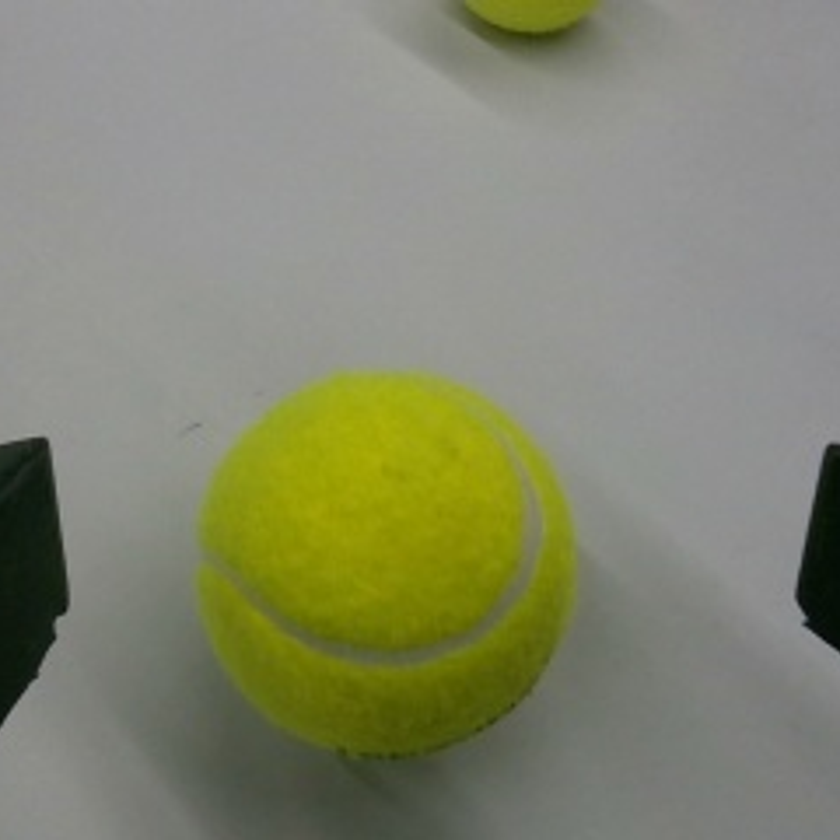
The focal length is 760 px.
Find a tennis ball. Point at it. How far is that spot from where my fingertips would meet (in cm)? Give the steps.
Where the fingertips would meet: pixel (425, 477), depth ≈ 11.2 cm
Tennis ball: pixel (386, 572), depth ≈ 10.4 cm
Forward = object depth - fingertip depth = 10.4 - 11.2 = -0.8 cm
Right of the fingertips ≈ -0.6 cm
Down from the fingertips ≈ 1.2 cm
Straight-line distance = sqrt(forward^2 + right^2 + down^2) = sqrt((-0.8)^2 + (-0.6)^2 + 1.2^2) = 1.6 cm
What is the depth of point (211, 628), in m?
0.121
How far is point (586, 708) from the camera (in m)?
0.158
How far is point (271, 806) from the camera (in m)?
0.144
